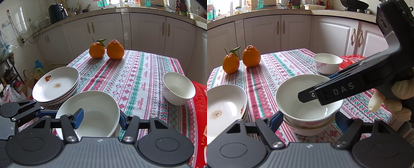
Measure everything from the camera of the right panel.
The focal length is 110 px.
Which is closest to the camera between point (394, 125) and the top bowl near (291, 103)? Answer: top bowl near (291, 103)
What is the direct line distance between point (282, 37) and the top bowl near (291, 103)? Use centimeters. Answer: 105
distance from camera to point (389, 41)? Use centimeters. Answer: 11
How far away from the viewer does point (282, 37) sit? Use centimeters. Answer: 105
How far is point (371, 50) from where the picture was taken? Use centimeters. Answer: 70
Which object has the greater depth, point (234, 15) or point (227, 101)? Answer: point (234, 15)
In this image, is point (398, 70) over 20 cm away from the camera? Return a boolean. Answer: False
